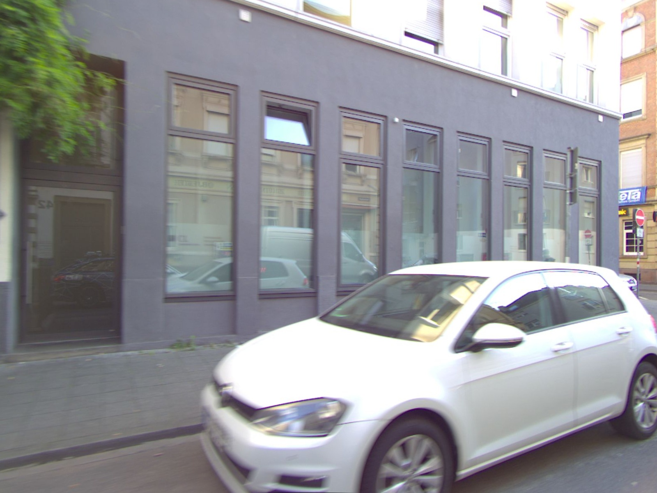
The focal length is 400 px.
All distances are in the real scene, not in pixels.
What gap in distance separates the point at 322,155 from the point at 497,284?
4.56 m

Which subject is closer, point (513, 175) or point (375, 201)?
point (375, 201)

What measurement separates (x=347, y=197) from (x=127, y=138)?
412 centimetres

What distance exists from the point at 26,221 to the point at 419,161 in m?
6.71

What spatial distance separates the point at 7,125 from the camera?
468 centimetres

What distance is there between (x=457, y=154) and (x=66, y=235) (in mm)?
8130

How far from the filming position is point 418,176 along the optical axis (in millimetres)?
8935

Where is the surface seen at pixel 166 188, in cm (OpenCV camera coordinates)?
(-256, -87, 626)

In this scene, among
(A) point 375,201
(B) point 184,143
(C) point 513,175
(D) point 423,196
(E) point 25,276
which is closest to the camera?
(E) point 25,276

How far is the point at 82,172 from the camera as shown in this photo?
220 inches

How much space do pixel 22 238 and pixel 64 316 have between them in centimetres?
118

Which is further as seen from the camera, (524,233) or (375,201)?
(524,233)

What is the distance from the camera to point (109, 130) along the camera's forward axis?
571cm

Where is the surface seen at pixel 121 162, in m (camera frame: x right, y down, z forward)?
(-2.82, -1.10, 5.37)

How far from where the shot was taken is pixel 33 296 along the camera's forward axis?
17.5 feet

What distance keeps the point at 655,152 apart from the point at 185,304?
2717 centimetres

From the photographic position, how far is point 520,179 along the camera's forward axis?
384 inches

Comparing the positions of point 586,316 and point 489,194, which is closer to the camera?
point 586,316

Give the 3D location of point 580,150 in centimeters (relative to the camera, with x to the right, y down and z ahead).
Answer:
(660, -240, 1095)

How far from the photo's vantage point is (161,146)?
5.62m

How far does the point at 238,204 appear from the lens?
6190 mm

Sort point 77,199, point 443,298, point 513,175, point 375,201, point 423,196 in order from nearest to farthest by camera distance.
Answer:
point 443,298
point 77,199
point 375,201
point 423,196
point 513,175

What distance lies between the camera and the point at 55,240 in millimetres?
5434
